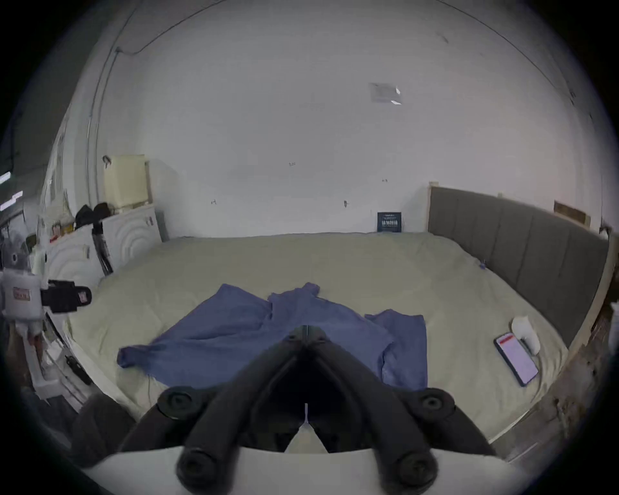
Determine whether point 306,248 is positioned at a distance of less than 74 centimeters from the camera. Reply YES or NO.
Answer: NO
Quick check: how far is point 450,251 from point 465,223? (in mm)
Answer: 168 millimeters
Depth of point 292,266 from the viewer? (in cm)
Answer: 72.5 centimeters
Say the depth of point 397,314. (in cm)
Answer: 41.6 centimeters
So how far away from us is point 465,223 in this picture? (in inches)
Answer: 26.1 inches
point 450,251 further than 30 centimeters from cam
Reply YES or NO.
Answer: YES
